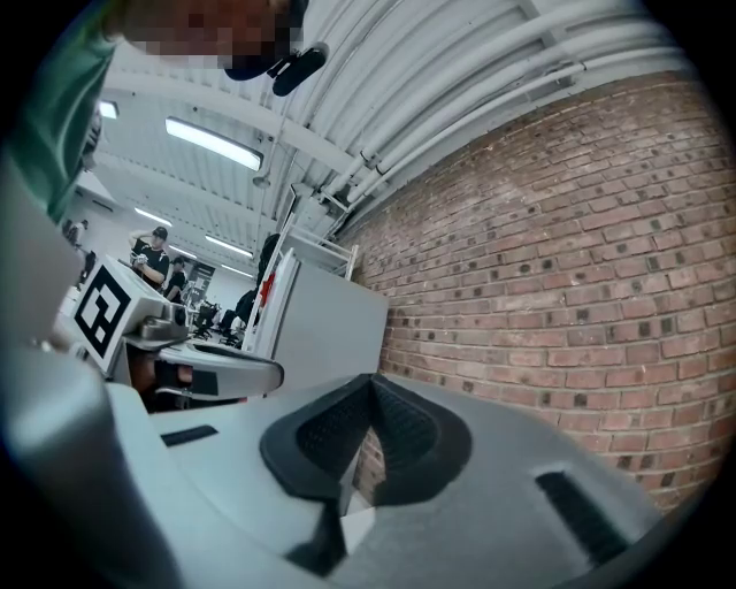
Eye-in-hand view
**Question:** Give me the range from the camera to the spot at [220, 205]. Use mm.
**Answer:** 2338

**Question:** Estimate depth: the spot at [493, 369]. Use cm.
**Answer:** 46.7

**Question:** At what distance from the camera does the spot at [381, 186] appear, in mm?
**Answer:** 1623

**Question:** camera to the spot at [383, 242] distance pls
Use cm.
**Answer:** 130.4

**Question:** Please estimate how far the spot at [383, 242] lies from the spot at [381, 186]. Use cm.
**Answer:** 75.4

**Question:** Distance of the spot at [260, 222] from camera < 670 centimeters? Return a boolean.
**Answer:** True

